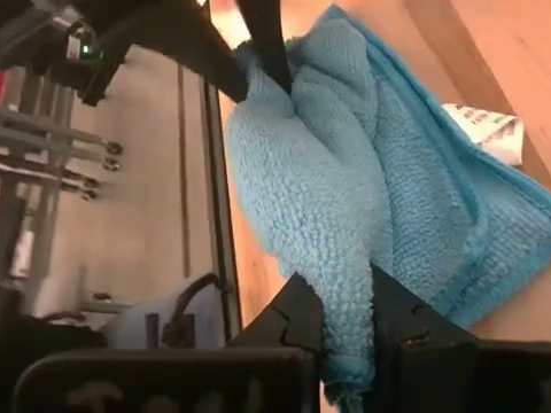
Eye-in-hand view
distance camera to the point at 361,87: 124 millimetres
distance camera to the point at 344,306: 79 millimetres
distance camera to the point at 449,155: 109 millimetres
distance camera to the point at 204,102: 248 millimetres
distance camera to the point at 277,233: 96 millimetres
